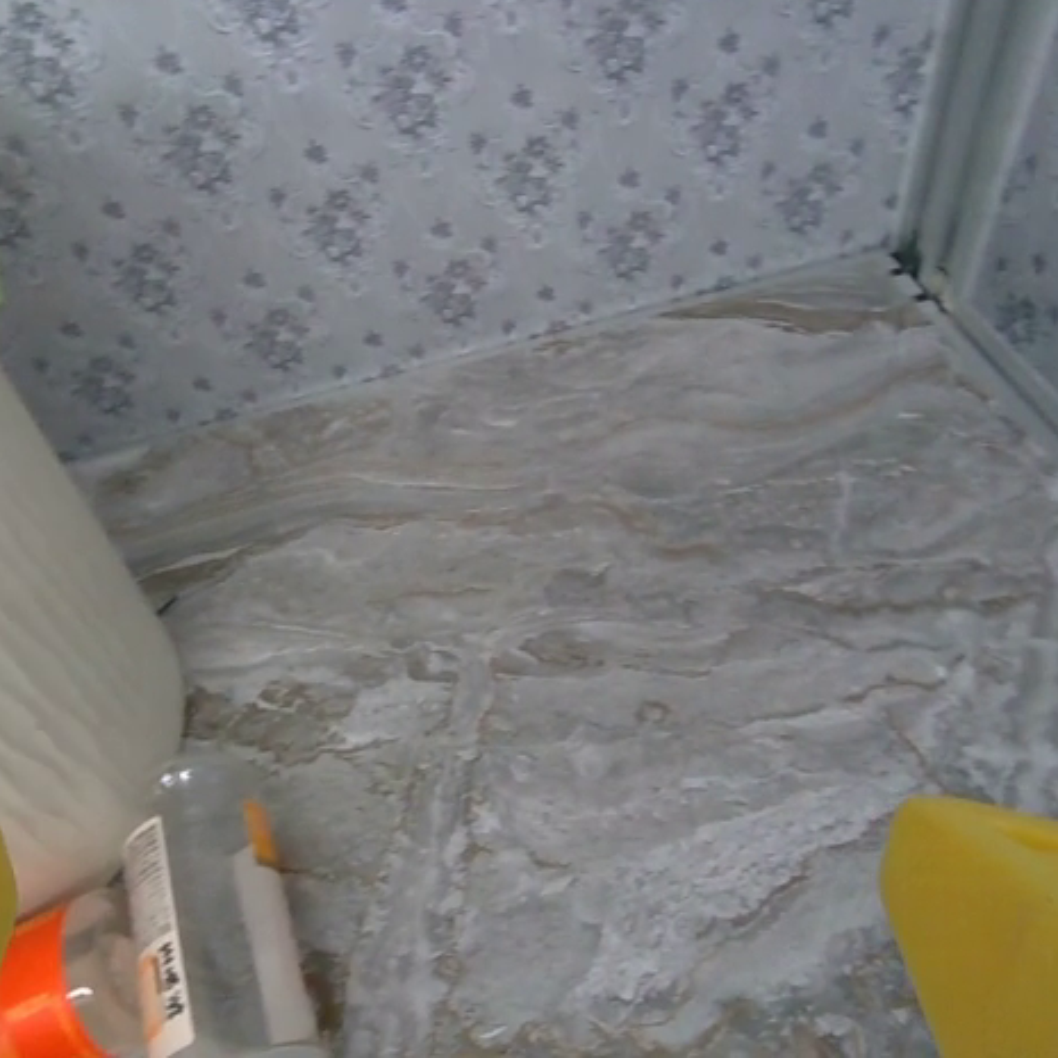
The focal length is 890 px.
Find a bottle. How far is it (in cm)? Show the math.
Location: (219, 977)
Edge pixels: (136, 931), (284, 896)
Span in the image = sqrt((284 - 136)**2 + (931 - 896)**2) = 152 px
Actual span ~ 5.4 cm
Depth = focal length * actual span / span in the image = 890 * 5.4 / 152 = 31.6 cm
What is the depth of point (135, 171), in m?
0.473
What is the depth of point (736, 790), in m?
0.364
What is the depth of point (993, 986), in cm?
7.7
